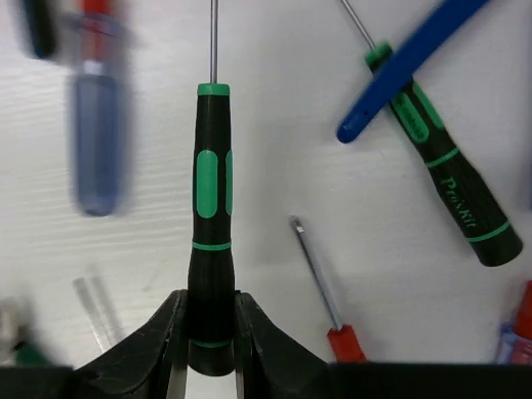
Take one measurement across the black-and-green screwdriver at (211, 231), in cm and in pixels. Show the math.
Actual span: about 13.0 cm
Opposite edges: (211, 40), (211, 374)
Span in the image = 374 - 40 = 334 px
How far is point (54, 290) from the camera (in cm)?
20.6
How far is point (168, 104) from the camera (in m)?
0.174
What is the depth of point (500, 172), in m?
0.161
